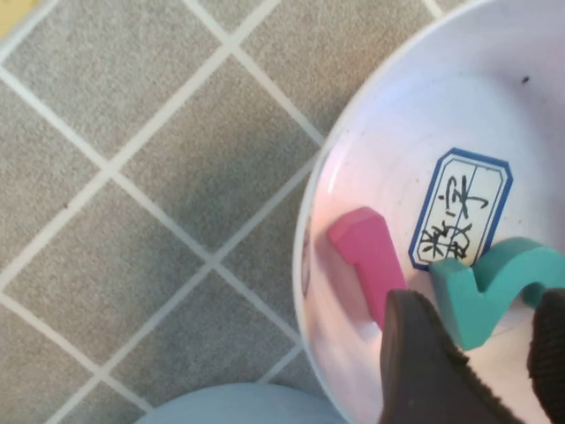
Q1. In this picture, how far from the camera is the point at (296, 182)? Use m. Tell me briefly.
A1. It's roughly 0.156 m from the lens.

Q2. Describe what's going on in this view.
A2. The black gripper fingers are over a round whitish dish holding a pink number 1, a teal number 2 and a blue-bordered label with handwritten characters. The dish sits on a grey surface with a pale tile-like grid. Part of a light blue round dish shows at the bottom, and a bit of something yellow is in the top left corner.

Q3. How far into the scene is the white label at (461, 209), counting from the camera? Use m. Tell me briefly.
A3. About 0.162 m from the camera.

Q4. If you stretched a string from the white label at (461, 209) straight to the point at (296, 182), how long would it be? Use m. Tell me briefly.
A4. About 0.050 m, straight-line.

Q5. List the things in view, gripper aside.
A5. whitish dish, pink number 1, teal number 2, handwritten label, light blue dish, yellow item at the corner

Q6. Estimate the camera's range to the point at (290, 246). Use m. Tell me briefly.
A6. That's 0.160 m.

